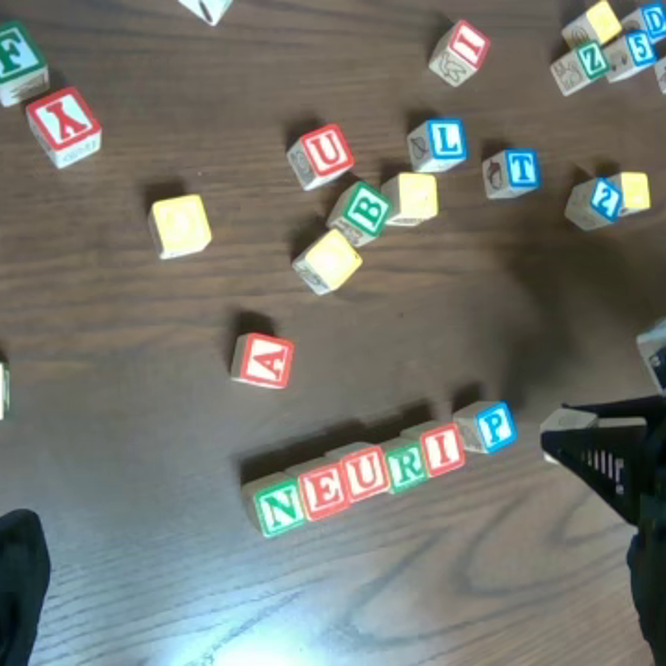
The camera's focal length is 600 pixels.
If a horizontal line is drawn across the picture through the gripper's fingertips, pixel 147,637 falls below it.
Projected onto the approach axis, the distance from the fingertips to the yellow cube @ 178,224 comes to 28.5 cm.
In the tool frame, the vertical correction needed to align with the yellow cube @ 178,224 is 2.9 cm down.
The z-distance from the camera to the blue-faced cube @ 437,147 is 43.6 cm.
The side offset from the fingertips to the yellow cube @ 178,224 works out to 9.4 cm to the left.
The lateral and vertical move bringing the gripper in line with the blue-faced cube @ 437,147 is 7.5 cm to the right and 0.2 cm up.
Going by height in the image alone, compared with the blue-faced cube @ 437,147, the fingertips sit lower.
